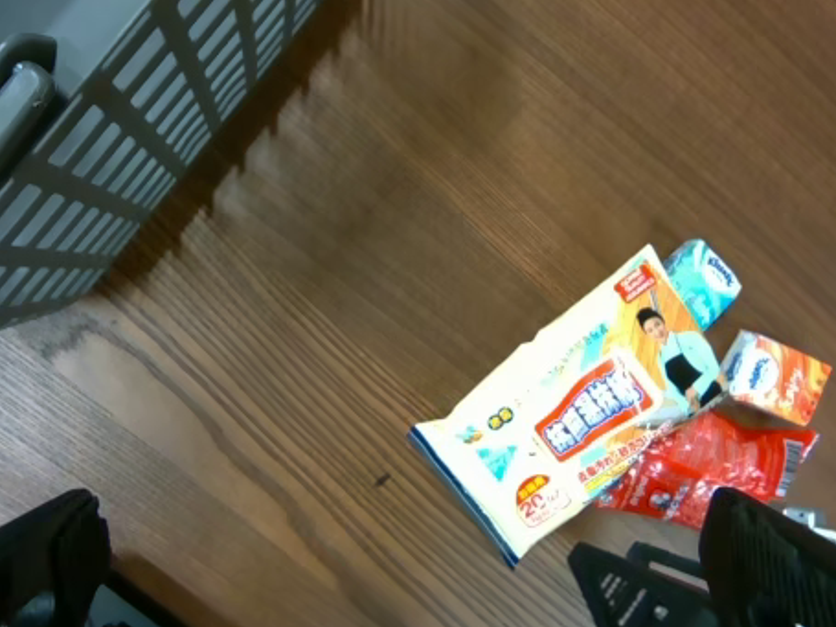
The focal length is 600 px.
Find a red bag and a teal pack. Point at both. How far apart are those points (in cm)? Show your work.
Red bag: pixel (717, 455), depth ~ 43.8 cm
Teal pack: pixel (704, 280), depth ~ 44.2 cm
Offset in the image plane ~ 12.9 cm
Depth offset = 44.2 - 43.8 = 0.4 cm
Straight-line distance = sqrt(offset in the image plane**2 + depth offset**2) = sqrt(12.9**2 + 0.4**2) = 12.9 cm
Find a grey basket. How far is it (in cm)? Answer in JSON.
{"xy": [13, 250], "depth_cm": 23.4}
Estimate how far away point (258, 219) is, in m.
0.433
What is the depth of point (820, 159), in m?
0.490
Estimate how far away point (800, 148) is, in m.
0.488
